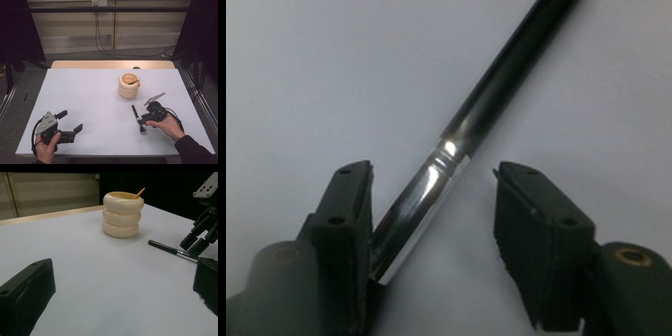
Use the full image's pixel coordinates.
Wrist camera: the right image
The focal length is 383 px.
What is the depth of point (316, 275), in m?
0.06
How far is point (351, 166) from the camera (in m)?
0.10
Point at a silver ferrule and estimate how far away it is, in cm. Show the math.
Location: (421, 213)
Opposite edges: (396, 198), (429, 222)
Size in pixels = √((429 − 396)² + (222 − 198)²) = 41 px
Physical size ≈ 1.2 cm
Distance = focal length × physical size ÷ size in pixels = 383 × 1.2 ÷ 41 = 11.2 cm
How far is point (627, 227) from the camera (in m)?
0.11
